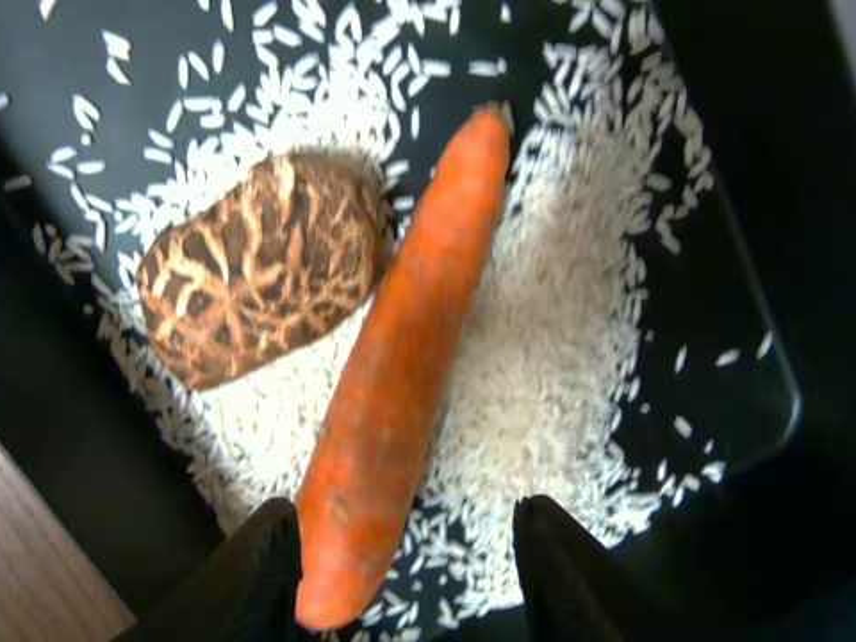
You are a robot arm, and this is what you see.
Q: Determine the left-right offset of the black tray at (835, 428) from the fingertips. Use centimeters.
A: right: 12.5 cm
Q: How deep is the carrot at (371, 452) relative to the fingertips, in the gripper's pointing direction (centimeters)?
A: about 3.8 cm
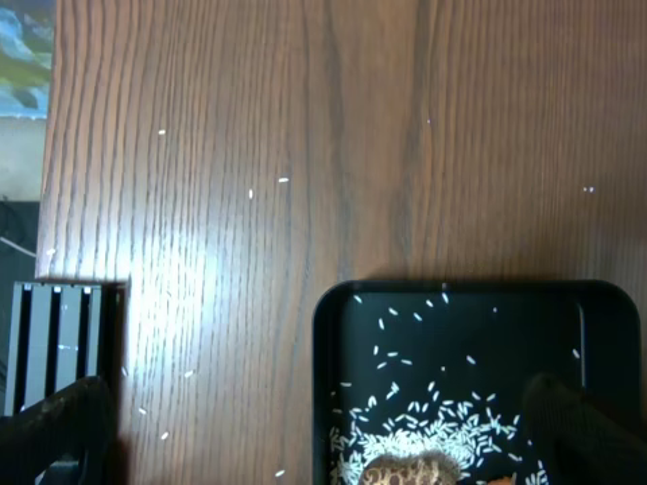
Q: Determine the left-right offset of the black tray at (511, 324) from the fingertips. Use centimeters.
A: right: 12.7 cm
Q: How deep is the black tray relative to the fingertips, in the gripper's pointing direction (centimeters)?
A: about 16.4 cm
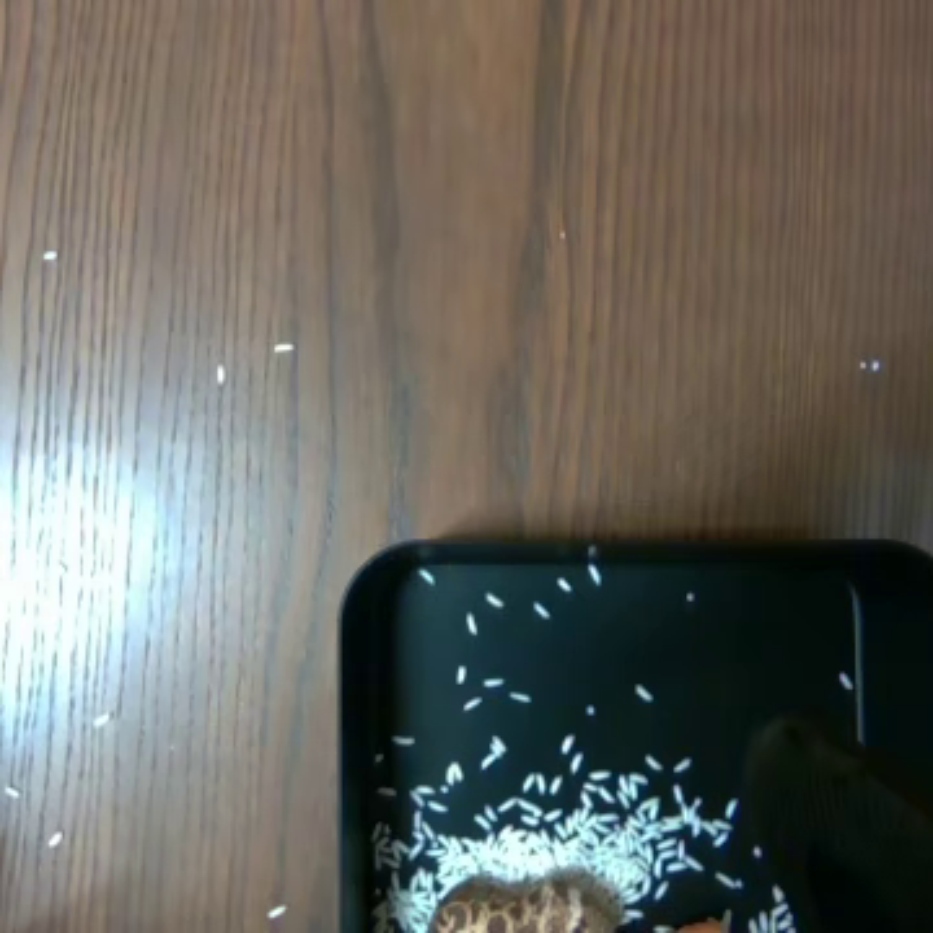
Q: Determine the left-right offset of the black tray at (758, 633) from the fingertips. Use centimeters.
A: right: 13.9 cm
Q: How deep is the black tray relative to the fingertips, in the gripper's pointing direction (centimeters)?
A: about 16.2 cm
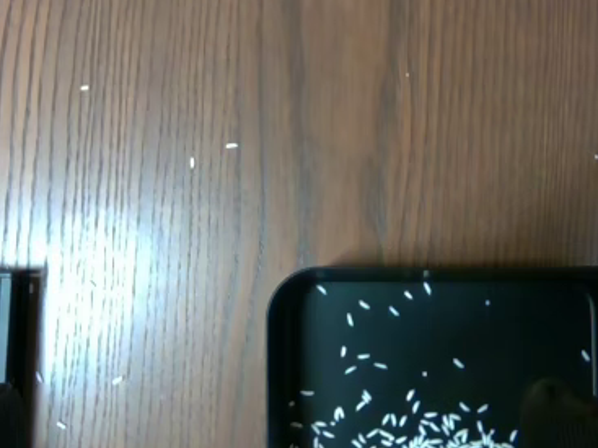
Q: Determine the left-right offset of the black tray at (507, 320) from the fingertips. Use centimeters.
A: right: 12.7 cm
Q: How deep is the black tray relative to the fingertips, in the gripper's pointing direction (centimeters)?
A: about 16.4 cm
